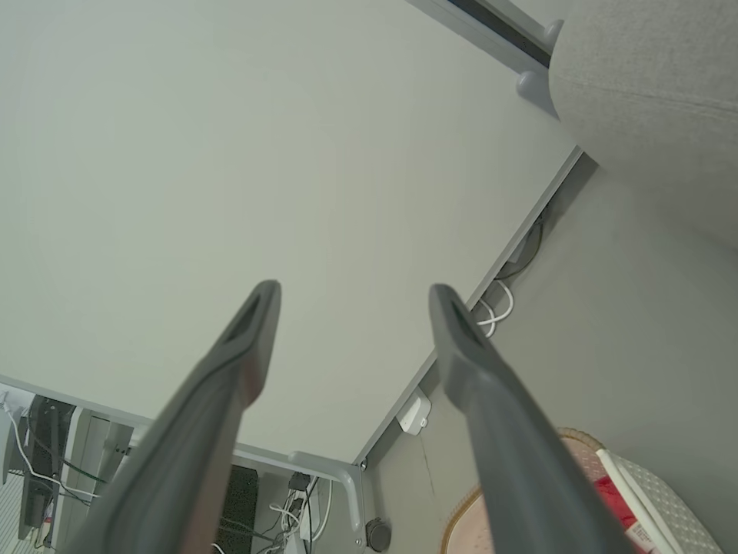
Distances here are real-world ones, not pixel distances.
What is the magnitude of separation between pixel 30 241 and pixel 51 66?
295mm

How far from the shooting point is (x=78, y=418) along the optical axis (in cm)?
80.5

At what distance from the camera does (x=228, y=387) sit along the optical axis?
2.89 inches

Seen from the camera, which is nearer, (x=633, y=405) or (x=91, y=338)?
(x=633, y=405)

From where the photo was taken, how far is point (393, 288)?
0.754 meters

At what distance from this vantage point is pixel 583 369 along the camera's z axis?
589 millimetres

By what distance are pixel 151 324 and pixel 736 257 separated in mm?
927

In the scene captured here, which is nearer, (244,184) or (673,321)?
(673,321)

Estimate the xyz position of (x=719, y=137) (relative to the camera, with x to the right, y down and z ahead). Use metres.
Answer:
(0.192, -0.076, 0.202)

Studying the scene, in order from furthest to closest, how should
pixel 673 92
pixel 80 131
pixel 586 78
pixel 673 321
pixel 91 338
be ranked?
pixel 91 338 → pixel 80 131 → pixel 673 321 → pixel 586 78 → pixel 673 92

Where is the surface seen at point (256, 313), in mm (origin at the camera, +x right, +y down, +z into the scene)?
(-27, 9, 90)

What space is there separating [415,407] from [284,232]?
1.741ft

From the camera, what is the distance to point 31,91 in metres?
0.518

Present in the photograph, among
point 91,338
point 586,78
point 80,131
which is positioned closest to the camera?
point 586,78

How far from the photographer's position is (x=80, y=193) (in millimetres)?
594

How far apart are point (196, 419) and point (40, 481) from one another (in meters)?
1.175

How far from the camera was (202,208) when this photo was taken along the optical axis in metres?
0.634

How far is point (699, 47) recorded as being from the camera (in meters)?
0.204

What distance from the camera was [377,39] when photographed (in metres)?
0.554

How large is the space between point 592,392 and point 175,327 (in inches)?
29.09

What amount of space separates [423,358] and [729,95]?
2.346ft

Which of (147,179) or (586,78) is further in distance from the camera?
(147,179)

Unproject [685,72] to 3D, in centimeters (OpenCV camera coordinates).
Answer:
(18.4, -11.9, 21.4)
